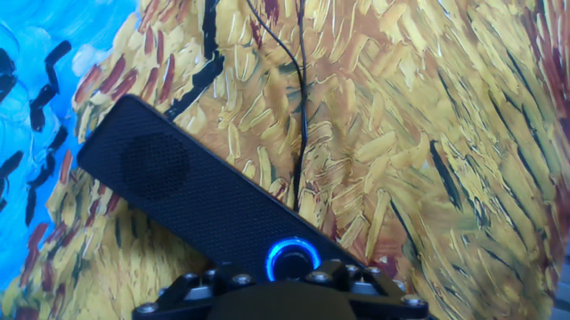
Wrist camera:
<question>Depth estimate for the speaker at pixel 178,188, please.</question>
<answer>I'd say 26.4cm.</answer>
<question>Guess how far the knob at pixel 293,259 is from the lens.</question>
<answer>That's 26.9cm.</answer>
<question>How far is the spot at pixel 90,260 from where the picture was taken?</question>
<answer>30.6cm, roughly.</answer>
